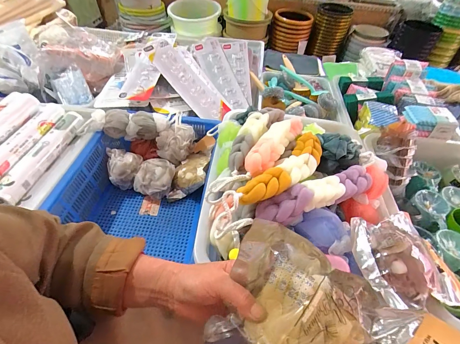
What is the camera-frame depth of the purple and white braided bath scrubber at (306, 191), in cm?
49.1
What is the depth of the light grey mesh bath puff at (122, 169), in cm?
73.7
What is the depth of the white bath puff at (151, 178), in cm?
72.0
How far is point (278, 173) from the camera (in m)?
0.482
